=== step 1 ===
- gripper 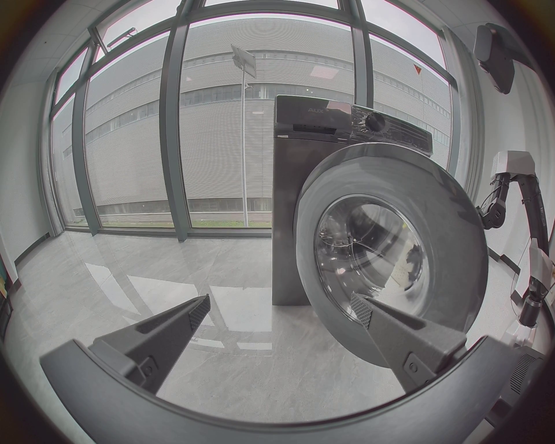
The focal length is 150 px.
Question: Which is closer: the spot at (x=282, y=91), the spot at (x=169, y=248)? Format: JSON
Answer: {"estimate": "spot at (x=282, y=91)"}

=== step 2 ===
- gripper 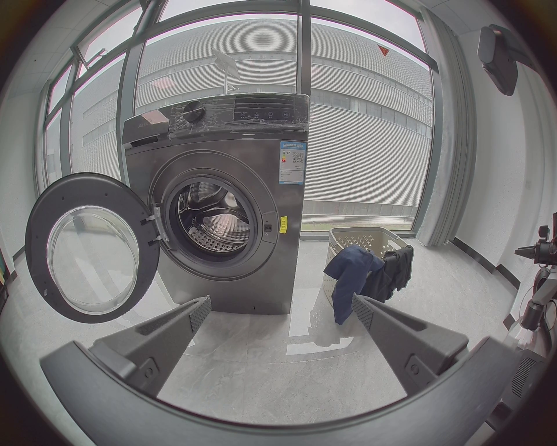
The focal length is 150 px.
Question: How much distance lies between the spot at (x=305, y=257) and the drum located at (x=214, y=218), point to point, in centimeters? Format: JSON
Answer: {"estimate_cm": 68.6}

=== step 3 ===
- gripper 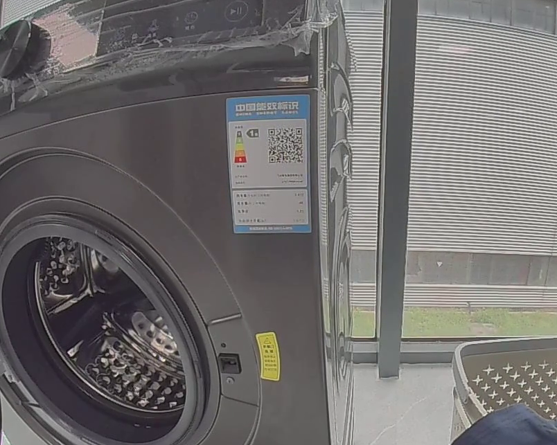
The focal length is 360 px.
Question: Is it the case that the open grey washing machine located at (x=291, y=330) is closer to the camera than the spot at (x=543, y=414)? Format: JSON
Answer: {"estimate": true}

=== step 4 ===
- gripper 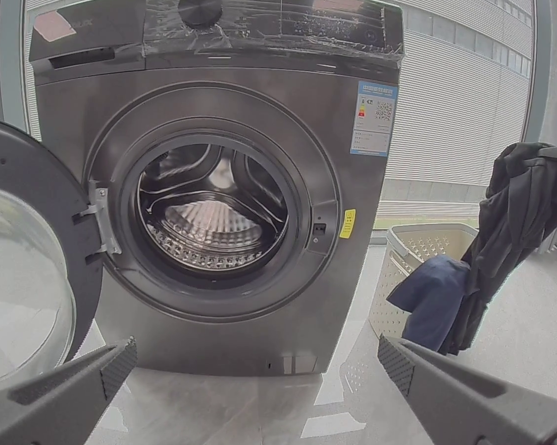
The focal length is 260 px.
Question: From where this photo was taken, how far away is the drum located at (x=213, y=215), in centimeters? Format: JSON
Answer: {"estimate_cm": 73.0}

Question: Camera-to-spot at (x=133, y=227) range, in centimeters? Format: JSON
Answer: {"estimate_cm": 43.0}

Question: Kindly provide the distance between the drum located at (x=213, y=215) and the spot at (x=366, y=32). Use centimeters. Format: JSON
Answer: {"estimate_cm": 58.7}

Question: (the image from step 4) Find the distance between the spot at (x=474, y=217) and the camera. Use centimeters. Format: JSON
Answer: {"estimate_cm": 152.0}

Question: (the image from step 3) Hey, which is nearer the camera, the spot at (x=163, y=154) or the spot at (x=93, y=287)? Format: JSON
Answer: {"estimate": "spot at (x=163, y=154)"}

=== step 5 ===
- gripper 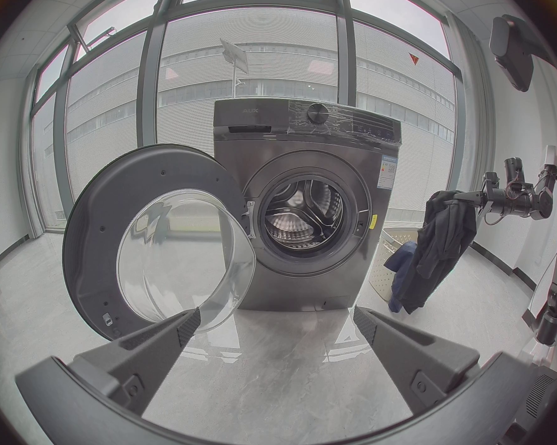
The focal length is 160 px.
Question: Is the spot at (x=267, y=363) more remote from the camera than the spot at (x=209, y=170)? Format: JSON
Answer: {"estimate": true}

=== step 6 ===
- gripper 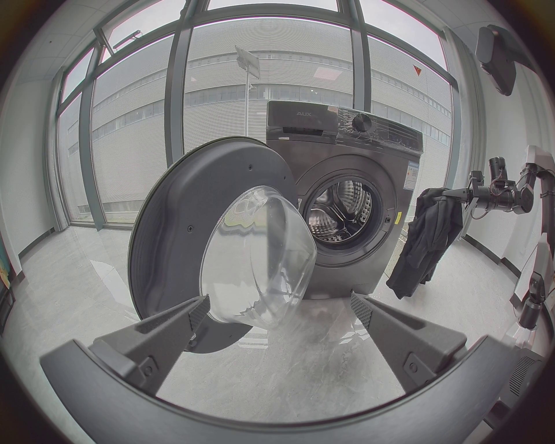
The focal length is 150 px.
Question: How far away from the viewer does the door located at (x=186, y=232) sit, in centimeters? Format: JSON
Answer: {"estimate_cm": 15.1}

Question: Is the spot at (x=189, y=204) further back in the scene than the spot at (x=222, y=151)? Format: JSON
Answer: {"estimate": false}

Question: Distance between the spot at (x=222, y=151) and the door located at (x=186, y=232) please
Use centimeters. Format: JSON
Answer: {"estimate_cm": 10.9}

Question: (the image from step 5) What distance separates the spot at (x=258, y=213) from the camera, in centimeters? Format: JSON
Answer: {"estimate_cm": 52.4}

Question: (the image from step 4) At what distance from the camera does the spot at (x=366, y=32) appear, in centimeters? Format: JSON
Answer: {"estimate_cm": 30.2}

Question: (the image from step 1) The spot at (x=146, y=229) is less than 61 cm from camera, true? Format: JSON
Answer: {"estimate": false}

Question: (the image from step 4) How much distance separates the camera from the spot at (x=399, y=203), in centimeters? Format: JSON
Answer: {"estimate_cm": 138.1}

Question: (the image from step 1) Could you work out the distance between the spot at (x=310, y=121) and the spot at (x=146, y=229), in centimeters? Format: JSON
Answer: {"estimate_cm": 173.6}

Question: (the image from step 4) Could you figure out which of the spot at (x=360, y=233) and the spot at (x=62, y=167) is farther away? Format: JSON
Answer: {"estimate": "spot at (x=360, y=233)"}

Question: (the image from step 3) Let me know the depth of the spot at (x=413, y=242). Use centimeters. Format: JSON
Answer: {"estimate_cm": 106.5}

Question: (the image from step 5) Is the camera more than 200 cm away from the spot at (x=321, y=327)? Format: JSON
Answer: {"estimate": false}

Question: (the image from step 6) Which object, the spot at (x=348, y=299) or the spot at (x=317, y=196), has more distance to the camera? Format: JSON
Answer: {"estimate": "spot at (x=348, y=299)"}

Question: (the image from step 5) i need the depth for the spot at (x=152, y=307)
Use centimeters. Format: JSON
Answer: {"estimate_cm": 23.3}

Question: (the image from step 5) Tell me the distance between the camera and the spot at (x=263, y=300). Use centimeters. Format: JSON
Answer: {"estimate_cm": 66.8}

